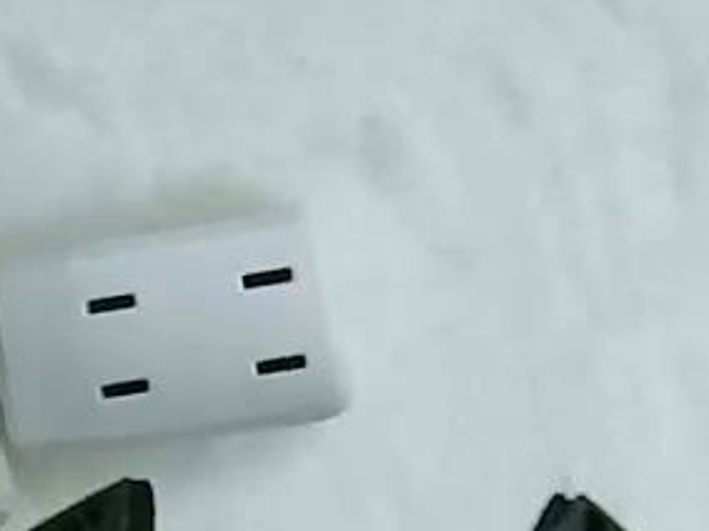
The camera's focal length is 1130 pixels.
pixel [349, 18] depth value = 17 centimetres
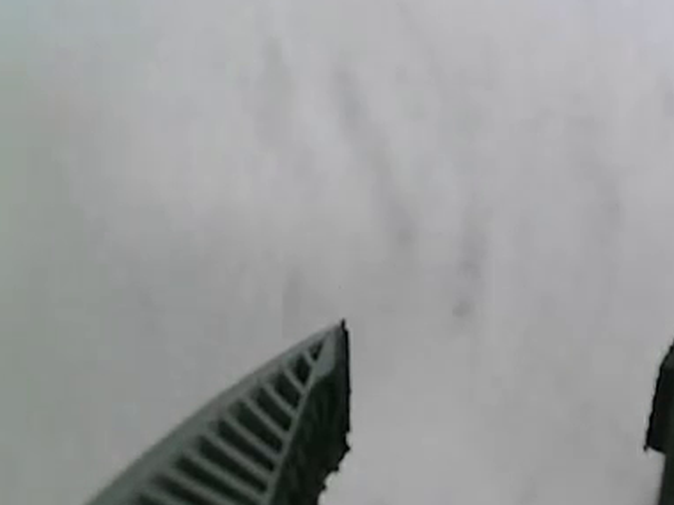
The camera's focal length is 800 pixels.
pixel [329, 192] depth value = 21 centimetres
